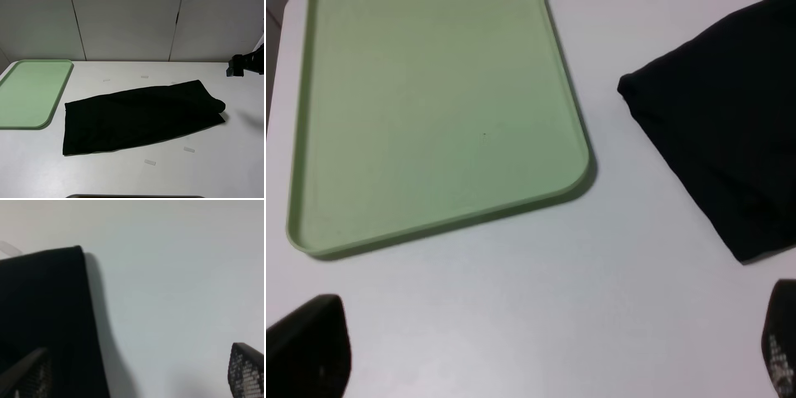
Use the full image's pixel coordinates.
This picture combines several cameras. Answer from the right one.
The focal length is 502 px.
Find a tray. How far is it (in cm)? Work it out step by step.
Position in the image: (432, 117)
Endpoints: (296, 129), (585, 129)
Apparent span = 585 - 296 = 289 px
Actual span ≈ 27.7 cm
Depth = focal length · actual span / apparent span = 502 · 27.7 / 289 = 48.1 cm
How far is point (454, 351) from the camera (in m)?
0.36
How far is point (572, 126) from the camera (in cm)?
44.4
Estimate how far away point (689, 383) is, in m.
0.33
